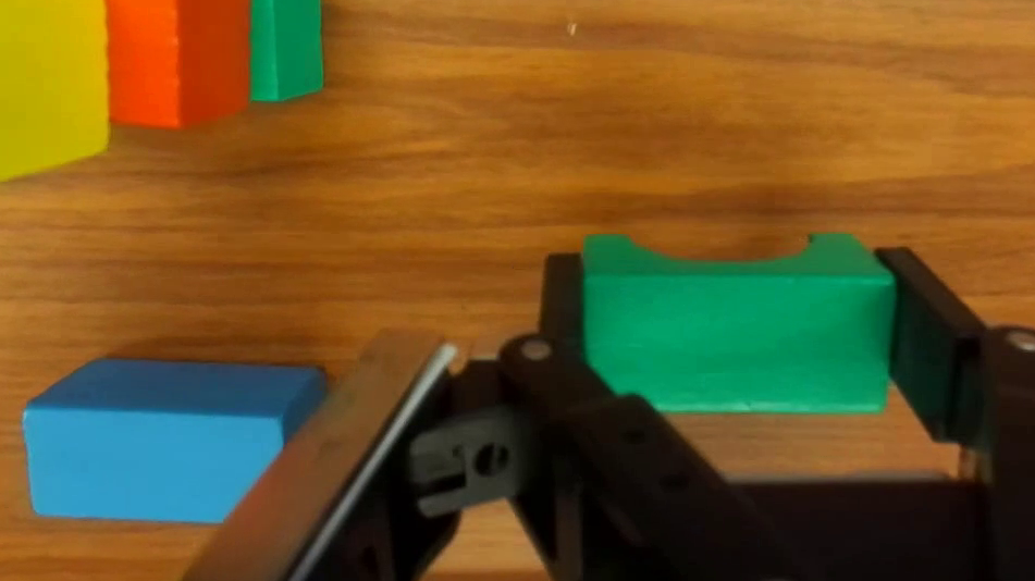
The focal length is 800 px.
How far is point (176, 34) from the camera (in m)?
0.138
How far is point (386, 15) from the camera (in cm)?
20.0
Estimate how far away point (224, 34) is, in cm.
15.6
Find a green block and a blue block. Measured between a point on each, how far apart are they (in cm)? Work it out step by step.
Green block: at (737, 343), depth ≈ 15.6 cm
Blue block: at (156, 464), depth ≈ 18.6 cm
Difference across the image ≈ 13.4 cm
Depth difference = 18.6 - 15.6 = 3.0 cm
Distance = √(difference across the image² + depth difference²) = √(13.4² + 3.0²) = 13.7 cm
